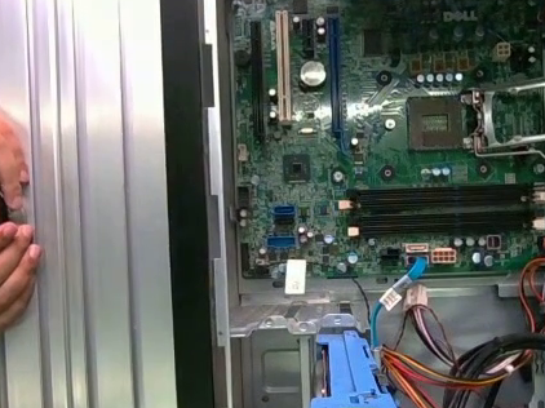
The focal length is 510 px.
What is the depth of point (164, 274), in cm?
43.0
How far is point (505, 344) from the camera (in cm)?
35.6
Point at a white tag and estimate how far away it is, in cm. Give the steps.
Pixel: (297, 266)
Endpoints: (294, 294), (296, 260)
Size in pixels = sqrt((296 - 294)**2 + (294 - 260)**2) = 34 px
Real size ~ 2.3 cm
Depth = focal length * real size / size in pixels = 510 * 2.3 / 34 = 34.5 cm
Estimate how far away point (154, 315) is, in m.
0.43
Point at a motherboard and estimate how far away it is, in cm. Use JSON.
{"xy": [394, 146], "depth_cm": 40.1}
